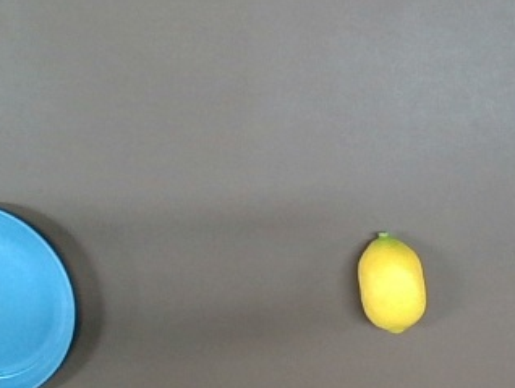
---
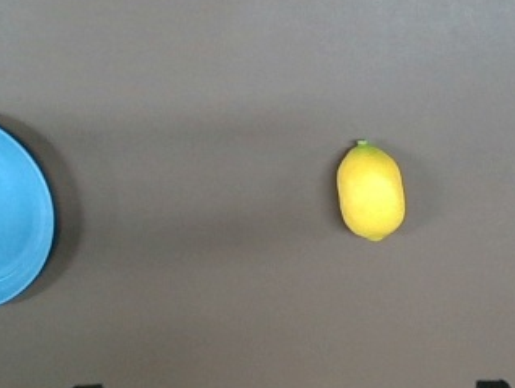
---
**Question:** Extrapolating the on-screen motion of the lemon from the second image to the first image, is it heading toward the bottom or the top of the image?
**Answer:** The bottom

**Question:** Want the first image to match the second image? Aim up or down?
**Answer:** Down

